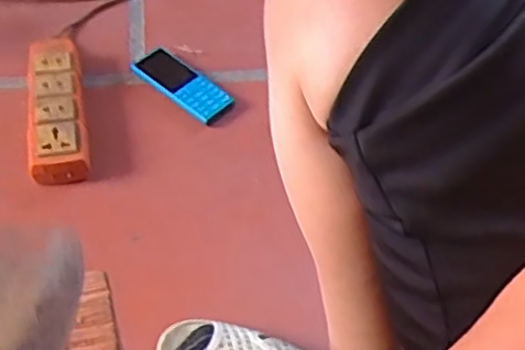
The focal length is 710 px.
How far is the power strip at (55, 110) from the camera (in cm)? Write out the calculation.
Edges: (52, 37), (62, 184)
Actual size across the view ~ 16.4 cm
Apparent size = sqrt((62 - 52)**2 + (184 - 37)**2) = 147 px
Distance from the camera = focal length * actual size / apparent size = 710 * 16.4 / 147 = 79.2 cm
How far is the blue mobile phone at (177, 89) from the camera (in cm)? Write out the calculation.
Edges: (142, 57), (222, 114)
Actual size across the view ~ 11.7 cm
Apparent size = sqrt((222 - 142)**2 + (114 - 57)**2) = 98 px
Distance from the camera = focal length * actual size / apparent size = 710 * 11.7 / 98 = 84.8 cm
